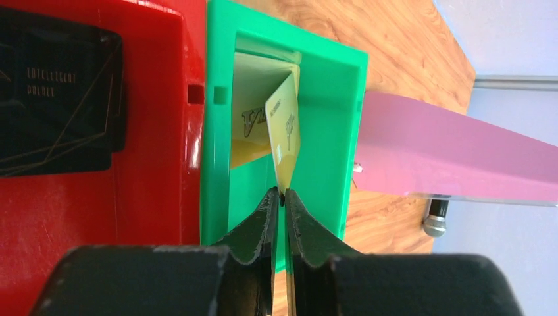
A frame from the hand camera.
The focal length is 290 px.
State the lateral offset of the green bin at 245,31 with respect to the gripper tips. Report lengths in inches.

left: 0.6

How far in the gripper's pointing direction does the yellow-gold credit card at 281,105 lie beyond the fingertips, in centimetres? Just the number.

5.0

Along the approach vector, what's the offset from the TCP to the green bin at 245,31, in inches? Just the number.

1.2

